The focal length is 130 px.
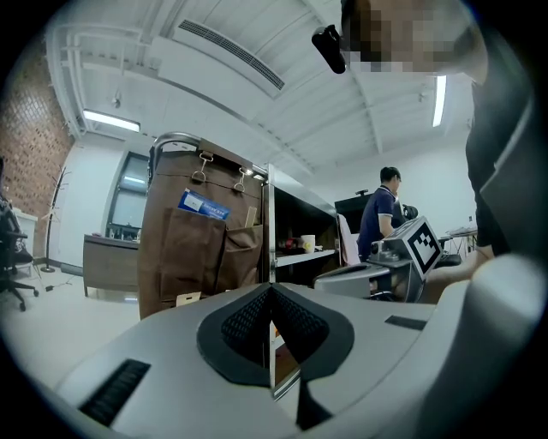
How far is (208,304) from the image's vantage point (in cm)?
6.9

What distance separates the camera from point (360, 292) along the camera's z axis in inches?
5.20

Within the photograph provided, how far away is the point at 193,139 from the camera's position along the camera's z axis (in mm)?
231

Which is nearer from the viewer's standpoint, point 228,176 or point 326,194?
point 228,176

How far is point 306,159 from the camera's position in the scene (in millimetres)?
3112

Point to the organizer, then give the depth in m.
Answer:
[202,248], 0.219 m

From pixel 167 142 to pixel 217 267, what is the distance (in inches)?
11.79

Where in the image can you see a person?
(381, 215)

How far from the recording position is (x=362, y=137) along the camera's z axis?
2.185 metres

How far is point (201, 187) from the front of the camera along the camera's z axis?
0.261 m

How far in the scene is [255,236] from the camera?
10.94 inches

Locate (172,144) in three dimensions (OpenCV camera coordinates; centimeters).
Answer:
(-23.5, -17.4, 23.1)

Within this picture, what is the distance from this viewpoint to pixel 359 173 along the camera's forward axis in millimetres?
2798

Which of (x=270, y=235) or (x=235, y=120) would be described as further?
(x=235, y=120)

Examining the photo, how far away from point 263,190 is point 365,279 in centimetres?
34.0

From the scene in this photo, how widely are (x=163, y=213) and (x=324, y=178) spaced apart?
12.203 feet

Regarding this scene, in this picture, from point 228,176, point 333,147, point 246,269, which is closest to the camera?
point 246,269

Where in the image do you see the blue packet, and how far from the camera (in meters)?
[204, 205], 0.223 meters

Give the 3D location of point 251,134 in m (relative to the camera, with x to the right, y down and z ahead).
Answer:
(-0.421, -1.605, 2.171)

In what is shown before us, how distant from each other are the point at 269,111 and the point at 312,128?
0.896 metres
